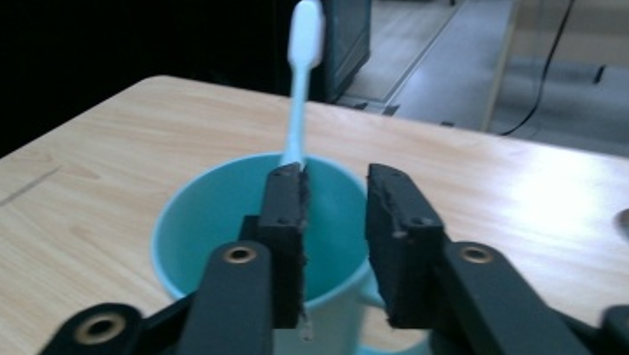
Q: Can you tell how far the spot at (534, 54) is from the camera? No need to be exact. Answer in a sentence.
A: The spot at (534, 54) sits about 1.19 metres away.
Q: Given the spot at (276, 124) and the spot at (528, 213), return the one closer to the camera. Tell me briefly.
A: The spot at (528, 213), I think.
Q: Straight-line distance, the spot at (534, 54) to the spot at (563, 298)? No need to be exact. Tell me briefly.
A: About 1.20 metres, straight-line.
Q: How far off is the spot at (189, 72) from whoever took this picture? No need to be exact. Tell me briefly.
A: About 1.35 metres from the camera.
